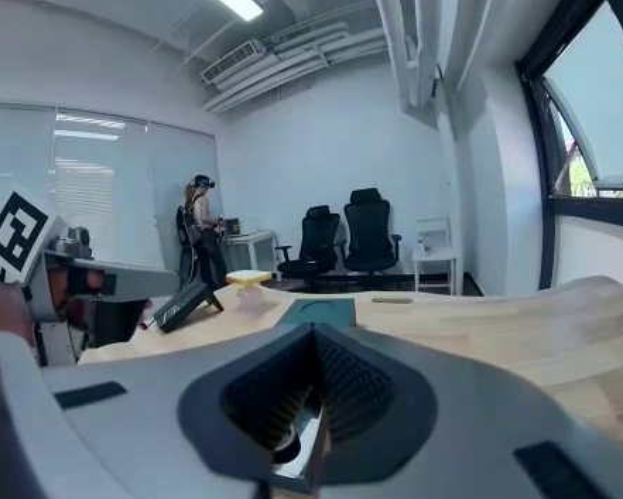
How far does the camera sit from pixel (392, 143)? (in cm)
approximately 219.3 centimetres

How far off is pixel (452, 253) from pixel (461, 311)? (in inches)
approximately 66.9 inches

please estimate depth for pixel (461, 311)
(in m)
approximately 0.465 metres

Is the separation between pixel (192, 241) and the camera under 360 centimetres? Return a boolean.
true

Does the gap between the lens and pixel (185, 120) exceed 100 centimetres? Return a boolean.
true

